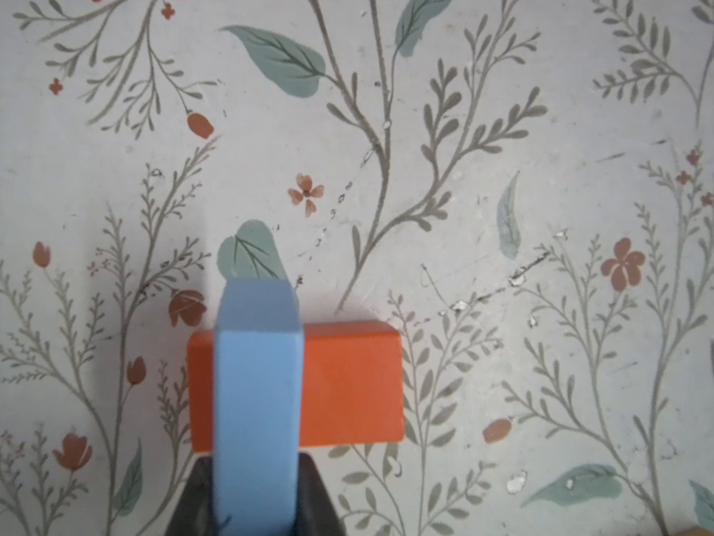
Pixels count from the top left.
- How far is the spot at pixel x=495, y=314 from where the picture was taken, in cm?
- 14 cm
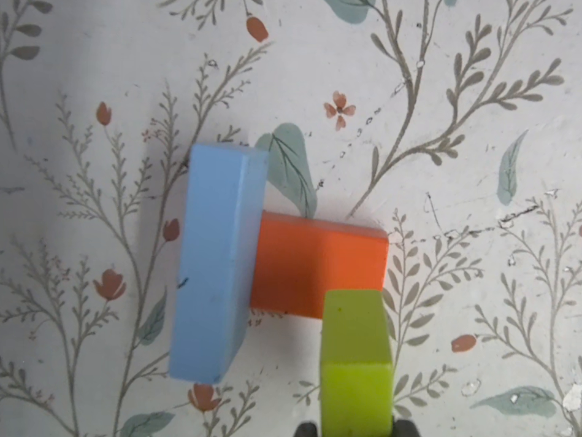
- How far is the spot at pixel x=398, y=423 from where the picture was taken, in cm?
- 9 cm
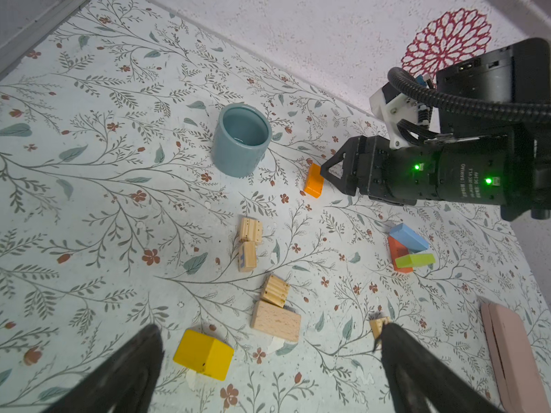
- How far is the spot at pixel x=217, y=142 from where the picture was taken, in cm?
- 32 cm
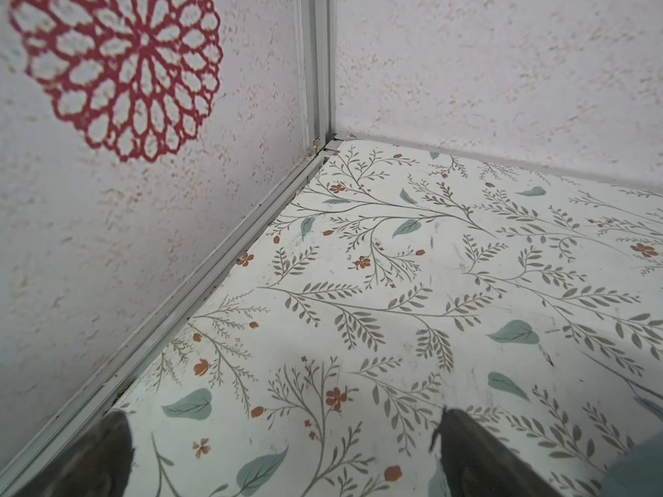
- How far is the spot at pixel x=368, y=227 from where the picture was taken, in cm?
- 32 cm
